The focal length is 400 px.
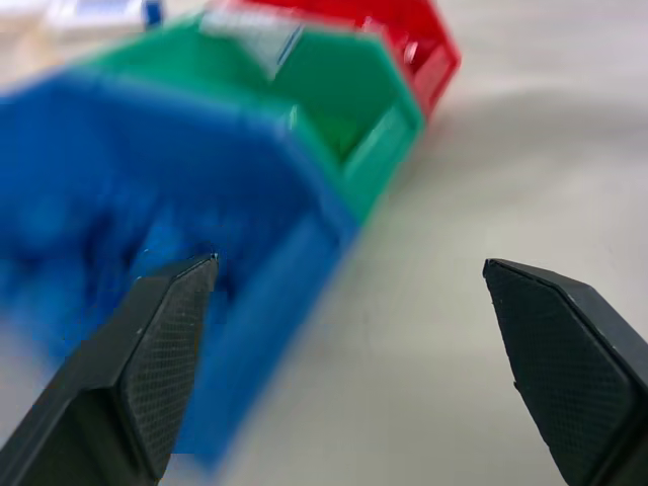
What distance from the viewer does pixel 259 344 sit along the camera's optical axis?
13.7 cm

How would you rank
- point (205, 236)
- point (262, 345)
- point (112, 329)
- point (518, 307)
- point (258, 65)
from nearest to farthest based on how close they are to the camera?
point (112, 329)
point (518, 307)
point (262, 345)
point (205, 236)
point (258, 65)

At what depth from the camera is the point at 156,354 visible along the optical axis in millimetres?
65

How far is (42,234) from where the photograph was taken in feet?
0.661

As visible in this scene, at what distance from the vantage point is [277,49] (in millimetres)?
279

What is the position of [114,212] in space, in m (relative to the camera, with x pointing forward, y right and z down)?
(0.224, -0.117, -0.018)

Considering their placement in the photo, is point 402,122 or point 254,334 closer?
point 254,334

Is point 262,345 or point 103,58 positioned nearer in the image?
point 262,345

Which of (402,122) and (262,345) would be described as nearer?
(262,345)

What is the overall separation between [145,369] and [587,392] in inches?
2.80

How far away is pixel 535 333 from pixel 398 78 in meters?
0.216

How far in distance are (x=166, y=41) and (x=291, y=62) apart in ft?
0.269

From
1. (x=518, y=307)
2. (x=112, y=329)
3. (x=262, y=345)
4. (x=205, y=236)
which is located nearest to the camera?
(x=112, y=329)

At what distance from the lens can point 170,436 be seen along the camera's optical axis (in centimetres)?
7.1

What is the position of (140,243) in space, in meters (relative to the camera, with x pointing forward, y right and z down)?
(0.209, -0.096, 0.000)

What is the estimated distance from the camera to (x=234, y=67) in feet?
0.930

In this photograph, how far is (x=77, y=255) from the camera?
203mm

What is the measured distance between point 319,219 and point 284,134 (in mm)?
39

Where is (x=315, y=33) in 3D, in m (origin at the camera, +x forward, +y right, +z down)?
(0.262, -0.005, -0.139)

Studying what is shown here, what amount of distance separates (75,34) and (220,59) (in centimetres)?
25.3

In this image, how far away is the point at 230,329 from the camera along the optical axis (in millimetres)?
133

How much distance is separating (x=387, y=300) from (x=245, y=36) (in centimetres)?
21.7

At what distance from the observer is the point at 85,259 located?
0.662ft
